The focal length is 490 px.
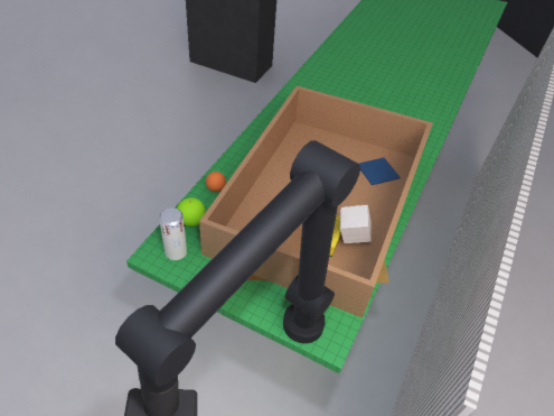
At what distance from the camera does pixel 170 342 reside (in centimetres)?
55.1

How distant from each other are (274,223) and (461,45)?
5.297 ft

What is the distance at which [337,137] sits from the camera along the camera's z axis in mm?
1510

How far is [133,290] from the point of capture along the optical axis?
2163 mm

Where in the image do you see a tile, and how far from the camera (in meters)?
(378, 170), 1.410 meters

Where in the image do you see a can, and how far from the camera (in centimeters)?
[174, 233], 107.8 centimeters

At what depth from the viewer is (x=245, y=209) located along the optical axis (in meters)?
1.28

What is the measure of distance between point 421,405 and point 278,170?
28.73 inches

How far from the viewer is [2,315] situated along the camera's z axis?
2.02 meters

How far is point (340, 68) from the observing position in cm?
178.2

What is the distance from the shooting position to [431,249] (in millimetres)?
2462

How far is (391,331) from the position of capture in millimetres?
2127

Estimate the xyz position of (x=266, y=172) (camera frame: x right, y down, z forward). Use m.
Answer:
(-0.029, -0.100, 1.383)

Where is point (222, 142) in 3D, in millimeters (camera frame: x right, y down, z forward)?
(-328, -385, 2917)

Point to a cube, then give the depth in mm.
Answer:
[355, 224], 1131 mm

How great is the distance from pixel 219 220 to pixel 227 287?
58.2 centimetres

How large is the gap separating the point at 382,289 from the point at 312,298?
1.42 m
